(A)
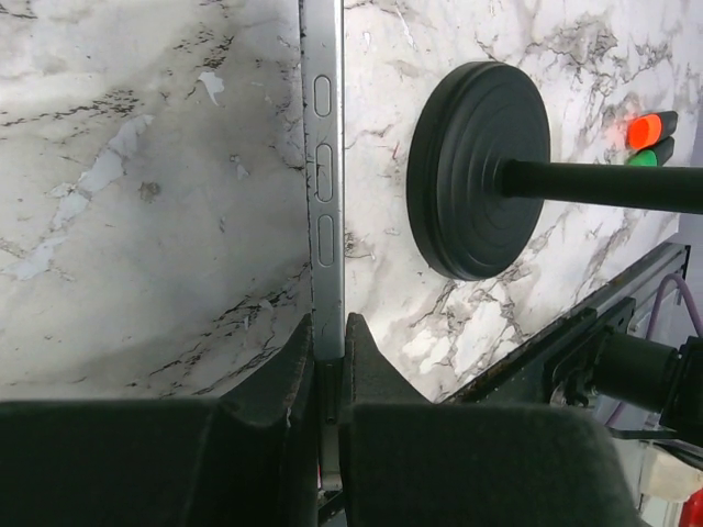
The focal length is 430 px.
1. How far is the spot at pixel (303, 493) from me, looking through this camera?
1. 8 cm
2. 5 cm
1.
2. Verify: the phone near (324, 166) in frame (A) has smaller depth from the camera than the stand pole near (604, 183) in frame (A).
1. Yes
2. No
1.
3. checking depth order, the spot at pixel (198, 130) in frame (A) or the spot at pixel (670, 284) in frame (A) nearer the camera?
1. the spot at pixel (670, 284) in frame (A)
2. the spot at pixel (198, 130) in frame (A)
2.
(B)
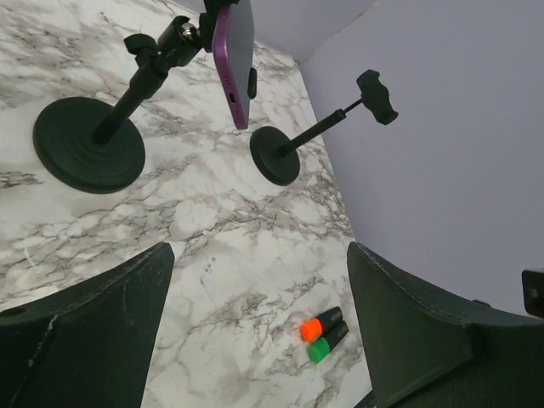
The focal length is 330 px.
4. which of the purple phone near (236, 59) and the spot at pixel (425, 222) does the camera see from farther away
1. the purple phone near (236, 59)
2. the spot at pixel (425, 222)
2.
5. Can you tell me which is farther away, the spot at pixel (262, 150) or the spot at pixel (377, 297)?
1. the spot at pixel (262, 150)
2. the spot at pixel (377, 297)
1.
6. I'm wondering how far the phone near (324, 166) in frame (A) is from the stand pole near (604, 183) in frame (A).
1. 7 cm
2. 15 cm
2.
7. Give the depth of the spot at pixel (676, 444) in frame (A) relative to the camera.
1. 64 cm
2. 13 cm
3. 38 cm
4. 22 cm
1.
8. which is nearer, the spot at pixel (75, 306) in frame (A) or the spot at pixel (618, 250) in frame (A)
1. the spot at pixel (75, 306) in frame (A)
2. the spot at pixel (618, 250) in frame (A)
1.
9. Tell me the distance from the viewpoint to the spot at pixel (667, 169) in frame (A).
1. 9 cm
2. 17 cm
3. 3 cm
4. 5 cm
2.
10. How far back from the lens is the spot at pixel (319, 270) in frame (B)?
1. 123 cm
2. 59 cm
2.
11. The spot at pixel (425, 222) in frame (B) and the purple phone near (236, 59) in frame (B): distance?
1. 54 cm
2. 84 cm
1.
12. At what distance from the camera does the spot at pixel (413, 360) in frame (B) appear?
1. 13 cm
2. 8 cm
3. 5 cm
2.
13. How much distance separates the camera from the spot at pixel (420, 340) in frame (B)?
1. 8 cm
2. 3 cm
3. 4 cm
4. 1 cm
1.
